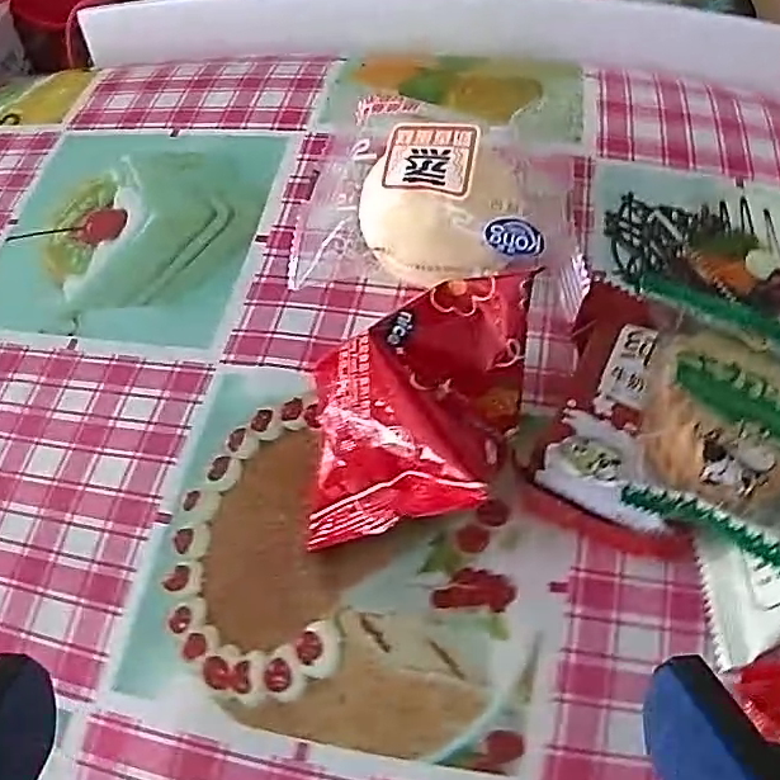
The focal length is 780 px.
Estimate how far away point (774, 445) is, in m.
0.187
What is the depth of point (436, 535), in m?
0.227
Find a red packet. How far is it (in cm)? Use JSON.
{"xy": [421, 398], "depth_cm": 19.0}
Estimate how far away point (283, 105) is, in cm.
33.4
